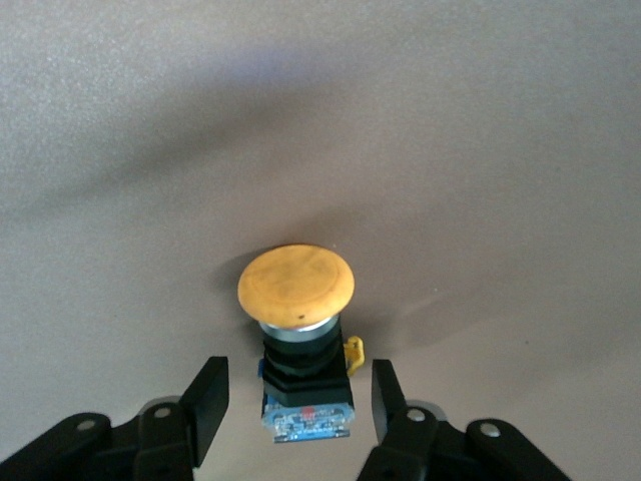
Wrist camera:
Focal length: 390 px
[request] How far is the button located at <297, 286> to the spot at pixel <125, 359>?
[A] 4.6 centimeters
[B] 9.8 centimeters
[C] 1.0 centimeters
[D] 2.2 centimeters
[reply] [B]
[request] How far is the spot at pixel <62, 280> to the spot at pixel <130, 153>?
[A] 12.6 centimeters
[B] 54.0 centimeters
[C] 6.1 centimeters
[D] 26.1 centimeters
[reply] [C]
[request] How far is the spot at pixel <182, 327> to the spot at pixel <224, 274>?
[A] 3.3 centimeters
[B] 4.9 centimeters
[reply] [A]
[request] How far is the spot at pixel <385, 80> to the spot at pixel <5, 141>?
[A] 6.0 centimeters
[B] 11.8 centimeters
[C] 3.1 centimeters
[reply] [B]
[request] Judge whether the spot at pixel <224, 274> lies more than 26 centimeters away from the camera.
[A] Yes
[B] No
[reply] [B]
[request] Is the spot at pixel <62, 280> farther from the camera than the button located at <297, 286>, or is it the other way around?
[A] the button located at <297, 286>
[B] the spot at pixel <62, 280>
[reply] [B]
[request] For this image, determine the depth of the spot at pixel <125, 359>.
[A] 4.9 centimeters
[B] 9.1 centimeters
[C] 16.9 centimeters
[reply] [C]
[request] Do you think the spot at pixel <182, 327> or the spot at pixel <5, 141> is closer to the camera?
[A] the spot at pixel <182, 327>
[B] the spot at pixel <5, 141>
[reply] [B]
